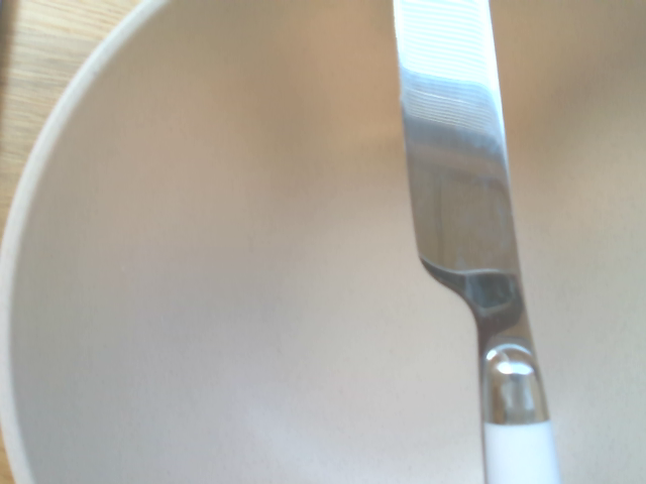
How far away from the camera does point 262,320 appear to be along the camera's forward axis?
0.673 feet

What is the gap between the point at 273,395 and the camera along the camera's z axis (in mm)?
203

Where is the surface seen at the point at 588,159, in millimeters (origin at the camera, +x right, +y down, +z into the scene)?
(85, -25, 197)

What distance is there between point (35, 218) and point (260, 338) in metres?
0.09

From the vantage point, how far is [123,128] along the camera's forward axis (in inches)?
5.89

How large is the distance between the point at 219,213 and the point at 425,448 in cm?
10.7

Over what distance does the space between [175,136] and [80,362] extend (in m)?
0.06

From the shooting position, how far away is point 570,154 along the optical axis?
19.9 cm

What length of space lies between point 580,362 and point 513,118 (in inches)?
3.31

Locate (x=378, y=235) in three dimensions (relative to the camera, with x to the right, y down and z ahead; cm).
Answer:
(1.9, 0.0, 21.2)

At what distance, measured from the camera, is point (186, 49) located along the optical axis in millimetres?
147

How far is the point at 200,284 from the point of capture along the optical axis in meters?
0.19

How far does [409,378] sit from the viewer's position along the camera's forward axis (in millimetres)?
214

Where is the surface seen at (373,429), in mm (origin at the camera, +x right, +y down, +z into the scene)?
(17, 66, 210)

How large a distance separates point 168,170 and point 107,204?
2.0 cm

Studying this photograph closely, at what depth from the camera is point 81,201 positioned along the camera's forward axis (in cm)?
14.7

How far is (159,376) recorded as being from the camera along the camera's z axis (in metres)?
0.18
